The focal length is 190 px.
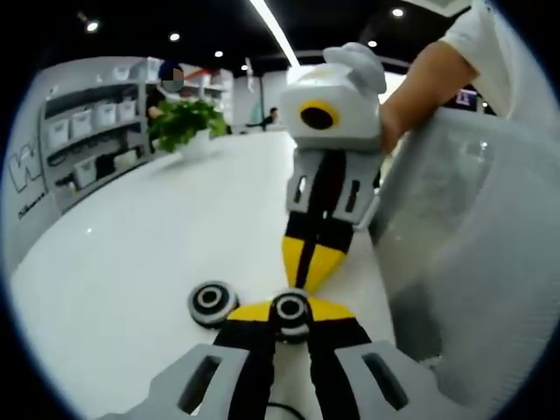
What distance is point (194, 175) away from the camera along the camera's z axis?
511 millimetres

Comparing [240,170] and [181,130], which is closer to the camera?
[240,170]

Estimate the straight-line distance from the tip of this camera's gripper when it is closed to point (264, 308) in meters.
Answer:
0.026

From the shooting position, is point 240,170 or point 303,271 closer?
point 303,271

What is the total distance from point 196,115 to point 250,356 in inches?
30.50

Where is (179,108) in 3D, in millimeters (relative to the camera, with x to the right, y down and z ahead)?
(-434, -433, 577)

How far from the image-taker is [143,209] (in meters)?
0.328

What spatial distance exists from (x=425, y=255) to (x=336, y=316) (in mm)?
135

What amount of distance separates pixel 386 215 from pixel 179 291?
0.884 feet

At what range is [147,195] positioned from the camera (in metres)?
0.406

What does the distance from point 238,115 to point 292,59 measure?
2122mm

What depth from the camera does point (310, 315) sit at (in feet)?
0.315

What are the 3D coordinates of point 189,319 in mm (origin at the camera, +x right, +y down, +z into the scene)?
(-83, 90, 126)

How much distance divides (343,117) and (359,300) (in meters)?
0.144

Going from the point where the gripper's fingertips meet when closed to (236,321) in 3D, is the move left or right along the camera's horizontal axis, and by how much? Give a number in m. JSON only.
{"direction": "left", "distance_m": 0.027}

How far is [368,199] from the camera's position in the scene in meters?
0.128

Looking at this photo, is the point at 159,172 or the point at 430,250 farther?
the point at 159,172

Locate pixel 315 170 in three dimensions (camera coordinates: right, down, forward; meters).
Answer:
(0.025, -0.039, 0.156)

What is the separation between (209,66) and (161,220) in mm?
4578

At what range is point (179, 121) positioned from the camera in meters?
0.573

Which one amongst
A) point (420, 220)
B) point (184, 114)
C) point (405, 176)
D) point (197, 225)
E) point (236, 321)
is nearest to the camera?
point (236, 321)

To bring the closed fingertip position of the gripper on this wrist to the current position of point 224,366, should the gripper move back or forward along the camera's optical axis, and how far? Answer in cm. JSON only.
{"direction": "back", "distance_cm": 7.0}

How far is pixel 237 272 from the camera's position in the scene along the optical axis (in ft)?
0.583

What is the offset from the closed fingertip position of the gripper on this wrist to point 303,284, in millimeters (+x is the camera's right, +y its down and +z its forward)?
(10, -2, 28)

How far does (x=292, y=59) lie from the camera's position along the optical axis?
3.426m

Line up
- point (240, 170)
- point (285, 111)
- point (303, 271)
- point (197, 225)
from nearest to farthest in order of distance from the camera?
point (285, 111), point (303, 271), point (197, 225), point (240, 170)

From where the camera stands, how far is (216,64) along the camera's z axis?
3123 millimetres
